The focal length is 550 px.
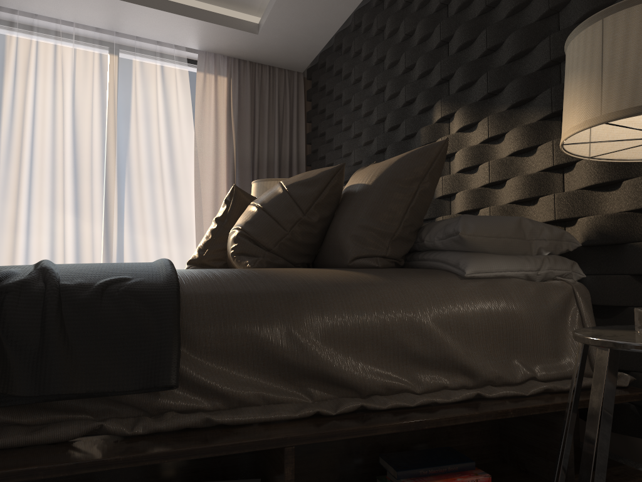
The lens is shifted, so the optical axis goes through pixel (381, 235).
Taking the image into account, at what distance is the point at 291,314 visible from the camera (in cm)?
137

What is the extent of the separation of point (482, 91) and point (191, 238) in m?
2.95

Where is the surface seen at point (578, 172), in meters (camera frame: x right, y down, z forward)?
(0.69, -0.22, 1.93)

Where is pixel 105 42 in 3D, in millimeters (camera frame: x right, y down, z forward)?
(-2129, -1481, 4248)

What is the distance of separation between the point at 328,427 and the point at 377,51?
9.34 feet

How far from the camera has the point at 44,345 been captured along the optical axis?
3.62 ft

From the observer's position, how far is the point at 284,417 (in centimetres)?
126

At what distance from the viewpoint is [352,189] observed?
2.07 metres

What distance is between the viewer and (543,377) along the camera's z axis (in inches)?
62.8

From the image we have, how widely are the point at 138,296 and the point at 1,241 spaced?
3.29 meters

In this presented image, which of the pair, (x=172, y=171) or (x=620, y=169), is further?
(x=172, y=171)

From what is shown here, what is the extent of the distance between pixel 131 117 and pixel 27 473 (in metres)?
3.84

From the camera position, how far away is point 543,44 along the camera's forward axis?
6.90 feet

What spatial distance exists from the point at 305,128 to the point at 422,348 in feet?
13.3

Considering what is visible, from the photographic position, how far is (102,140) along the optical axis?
13.9ft

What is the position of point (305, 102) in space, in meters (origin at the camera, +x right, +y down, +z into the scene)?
(-0.73, -1.26, 5.25)

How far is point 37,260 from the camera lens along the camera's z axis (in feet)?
12.8

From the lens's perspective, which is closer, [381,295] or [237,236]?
[381,295]

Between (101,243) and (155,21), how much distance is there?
1.72 m

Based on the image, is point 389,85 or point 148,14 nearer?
point 389,85

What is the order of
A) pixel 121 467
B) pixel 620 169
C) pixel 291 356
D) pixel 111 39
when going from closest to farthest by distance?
pixel 121 467
pixel 291 356
pixel 620 169
pixel 111 39

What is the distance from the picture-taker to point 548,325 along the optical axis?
1666 mm

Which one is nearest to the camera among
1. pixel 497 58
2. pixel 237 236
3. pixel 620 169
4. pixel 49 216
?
pixel 620 169
